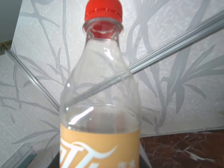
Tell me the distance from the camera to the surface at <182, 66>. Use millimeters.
About 419mm.
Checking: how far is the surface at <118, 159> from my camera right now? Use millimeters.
About 55mm.
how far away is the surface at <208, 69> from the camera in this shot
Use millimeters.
About 404mm.
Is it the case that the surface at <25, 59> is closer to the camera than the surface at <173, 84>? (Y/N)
N.
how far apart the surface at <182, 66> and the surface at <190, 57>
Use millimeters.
About 36mm.
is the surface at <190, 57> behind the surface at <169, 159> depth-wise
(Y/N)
N.
